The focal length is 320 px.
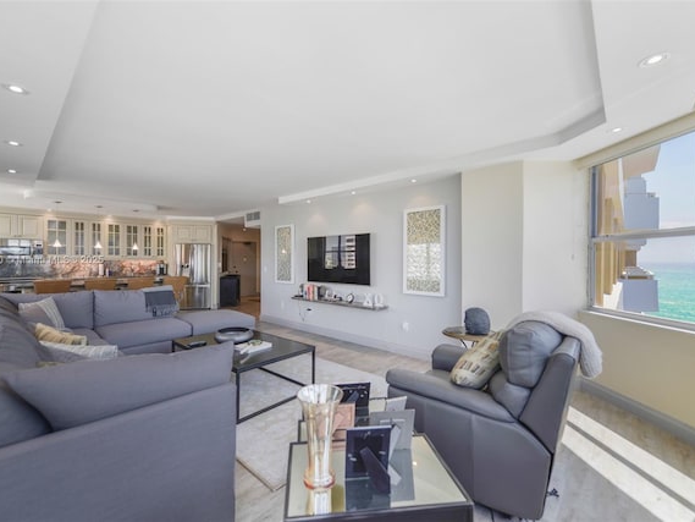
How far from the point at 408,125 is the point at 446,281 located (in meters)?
2.12

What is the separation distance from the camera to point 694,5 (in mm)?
1382

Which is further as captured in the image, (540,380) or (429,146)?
(429,146)

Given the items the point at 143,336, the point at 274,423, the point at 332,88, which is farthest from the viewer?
the point at 143,336

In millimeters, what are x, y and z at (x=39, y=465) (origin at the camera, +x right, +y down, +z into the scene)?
(-994, 657, 1010)

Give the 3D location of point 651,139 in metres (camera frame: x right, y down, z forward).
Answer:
(2.53, -1.01, 2.77)

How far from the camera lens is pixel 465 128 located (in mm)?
2851

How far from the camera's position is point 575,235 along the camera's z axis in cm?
343

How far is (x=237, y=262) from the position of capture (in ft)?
35.0

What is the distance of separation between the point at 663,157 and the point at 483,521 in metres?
3.15

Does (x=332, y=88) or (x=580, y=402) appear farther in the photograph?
(x=580, y=402)

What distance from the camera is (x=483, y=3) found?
143 centimetres

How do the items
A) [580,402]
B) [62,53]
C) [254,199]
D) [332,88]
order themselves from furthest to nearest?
[254,199], [580,402], [332,88], [62,53]

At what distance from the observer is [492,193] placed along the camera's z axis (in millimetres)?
3557

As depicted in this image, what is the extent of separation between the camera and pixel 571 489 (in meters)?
1.90

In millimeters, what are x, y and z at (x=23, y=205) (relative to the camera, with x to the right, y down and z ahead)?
(-6447, -1094, 6226)

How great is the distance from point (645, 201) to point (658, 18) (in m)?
2.02

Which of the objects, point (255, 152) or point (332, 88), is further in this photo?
point (255, 152)

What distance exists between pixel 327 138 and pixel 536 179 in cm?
219

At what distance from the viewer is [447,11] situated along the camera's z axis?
1.47 meters

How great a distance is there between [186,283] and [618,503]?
8.18 metres

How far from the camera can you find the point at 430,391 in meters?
1.83

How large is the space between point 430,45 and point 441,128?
120cm
